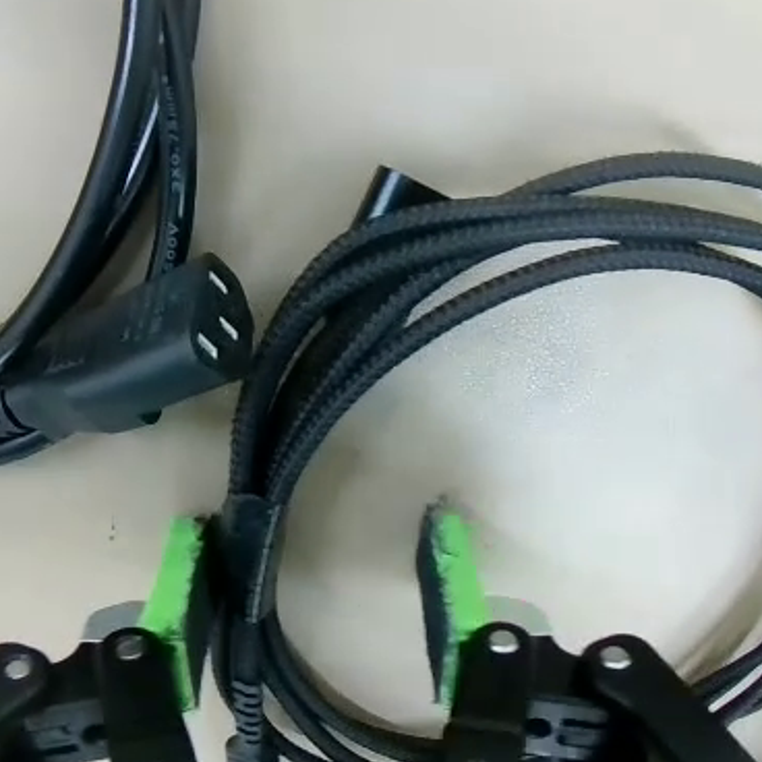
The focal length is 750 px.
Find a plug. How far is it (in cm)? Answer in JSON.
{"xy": [168, 342], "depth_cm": 11.1}
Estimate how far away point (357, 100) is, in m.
0.136
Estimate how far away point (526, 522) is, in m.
0.162
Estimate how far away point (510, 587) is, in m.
0.166
